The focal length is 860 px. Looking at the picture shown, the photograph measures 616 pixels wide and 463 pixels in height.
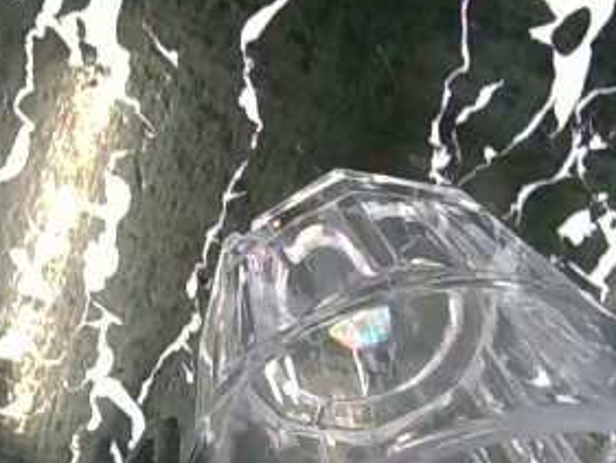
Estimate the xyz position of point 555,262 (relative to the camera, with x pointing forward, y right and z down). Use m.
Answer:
(0.200, 0.055, 0.007)

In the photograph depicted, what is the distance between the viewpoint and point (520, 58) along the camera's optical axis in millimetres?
191

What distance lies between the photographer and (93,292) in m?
0.206

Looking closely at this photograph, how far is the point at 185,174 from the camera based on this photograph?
0.199 meters

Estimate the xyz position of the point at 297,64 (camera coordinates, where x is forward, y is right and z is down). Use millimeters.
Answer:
(193, -3, -36)

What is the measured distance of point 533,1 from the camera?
0.189m

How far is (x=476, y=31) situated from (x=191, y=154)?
0.067 m

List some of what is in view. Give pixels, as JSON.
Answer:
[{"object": "clear glass", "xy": [389, 325]}]

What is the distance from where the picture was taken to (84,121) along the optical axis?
0.198 m

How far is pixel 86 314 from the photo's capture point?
0.207 metres

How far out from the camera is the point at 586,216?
0.197 m

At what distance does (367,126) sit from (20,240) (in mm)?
86

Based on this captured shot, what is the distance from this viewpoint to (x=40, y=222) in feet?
0.665

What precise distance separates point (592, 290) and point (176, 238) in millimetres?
96

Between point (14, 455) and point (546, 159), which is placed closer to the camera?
point (546, 159)

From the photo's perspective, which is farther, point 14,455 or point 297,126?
point 14,455

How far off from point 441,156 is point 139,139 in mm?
68
